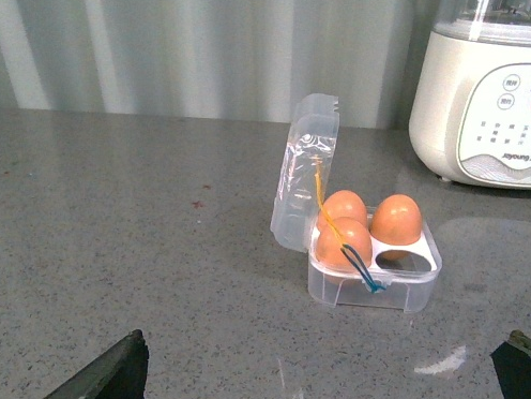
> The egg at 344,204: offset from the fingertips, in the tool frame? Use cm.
The gripper should go 4.0 centimetres to the right, 6.5 centimetres down and 23.9 centimetres forward.
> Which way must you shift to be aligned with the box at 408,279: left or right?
The answer is right.
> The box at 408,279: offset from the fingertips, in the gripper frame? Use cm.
In the end effector's own frame, reaching the box at 408,279 takes a move of 8.0 centimetres to the right, 9.6 centimetres down and 17.6 centimetres forward.
